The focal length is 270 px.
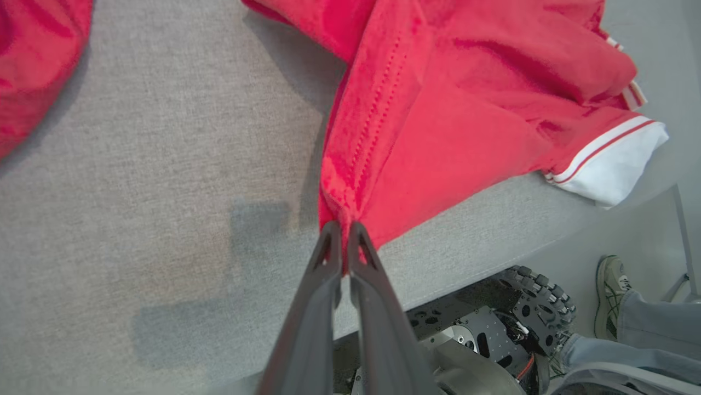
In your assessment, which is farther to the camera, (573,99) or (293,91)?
(573,99)

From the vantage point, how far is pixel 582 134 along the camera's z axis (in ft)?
0.791

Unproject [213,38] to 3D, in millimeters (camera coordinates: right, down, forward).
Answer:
(-88, -109, 170)

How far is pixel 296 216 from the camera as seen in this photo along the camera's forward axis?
192mm

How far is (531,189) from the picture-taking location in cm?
26.2

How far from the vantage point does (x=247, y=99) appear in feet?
0.580

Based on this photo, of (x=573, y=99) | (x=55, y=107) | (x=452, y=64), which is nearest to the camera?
(x=55, y=107)

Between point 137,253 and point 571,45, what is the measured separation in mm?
355

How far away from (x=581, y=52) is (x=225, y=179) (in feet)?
0.972

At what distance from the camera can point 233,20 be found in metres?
0.174

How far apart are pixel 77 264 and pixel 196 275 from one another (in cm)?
6.3

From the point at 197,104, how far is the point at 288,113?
0.056m

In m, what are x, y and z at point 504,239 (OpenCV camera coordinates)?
(0.146, 0.030, 0.255)

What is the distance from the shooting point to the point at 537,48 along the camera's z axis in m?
0.213

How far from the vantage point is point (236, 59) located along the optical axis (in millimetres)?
174

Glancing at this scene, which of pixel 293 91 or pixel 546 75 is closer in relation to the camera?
pixel 293 91

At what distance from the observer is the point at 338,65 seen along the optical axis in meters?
0.198

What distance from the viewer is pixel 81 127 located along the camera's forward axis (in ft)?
0.480

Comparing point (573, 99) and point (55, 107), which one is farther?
point (573, 99)

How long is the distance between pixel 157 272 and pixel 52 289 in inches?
2.13

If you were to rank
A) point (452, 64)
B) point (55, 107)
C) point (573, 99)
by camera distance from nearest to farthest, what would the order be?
point (55, 107) < point (452, 64) < point (573, 99)

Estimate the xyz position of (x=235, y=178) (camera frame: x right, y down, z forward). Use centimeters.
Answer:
(-7.5, -1.9, 17.5)
